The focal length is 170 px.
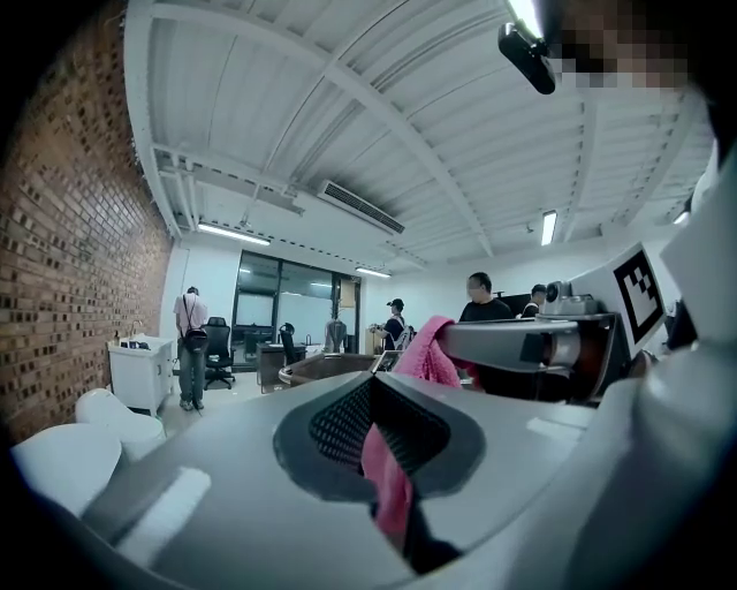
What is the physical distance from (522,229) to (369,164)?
3.222 m

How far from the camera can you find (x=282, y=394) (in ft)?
0.230

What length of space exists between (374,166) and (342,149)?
1.456 ft

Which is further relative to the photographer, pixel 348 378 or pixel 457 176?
pixel 457 176

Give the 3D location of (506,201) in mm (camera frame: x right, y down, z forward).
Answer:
(2153, -1339, 2219)

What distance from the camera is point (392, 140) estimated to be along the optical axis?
155.8 cm

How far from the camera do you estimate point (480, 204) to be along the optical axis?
2.380m

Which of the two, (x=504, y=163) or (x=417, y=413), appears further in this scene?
(x=504, y=163)

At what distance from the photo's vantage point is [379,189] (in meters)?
2.239

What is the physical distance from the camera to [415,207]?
256.4 centimetres

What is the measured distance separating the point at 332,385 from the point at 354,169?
7.803 feet

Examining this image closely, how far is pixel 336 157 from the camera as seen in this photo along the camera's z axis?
1746 mm

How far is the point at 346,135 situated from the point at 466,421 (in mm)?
2201

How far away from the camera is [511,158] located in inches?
60.70

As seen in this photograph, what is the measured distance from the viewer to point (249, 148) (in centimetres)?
144.0

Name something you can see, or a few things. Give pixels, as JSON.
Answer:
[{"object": "cloth", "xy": [386, 475]}]

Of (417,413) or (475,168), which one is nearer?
(417,413)

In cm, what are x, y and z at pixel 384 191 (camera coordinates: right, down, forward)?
(17.0, -131.0, 228.1)
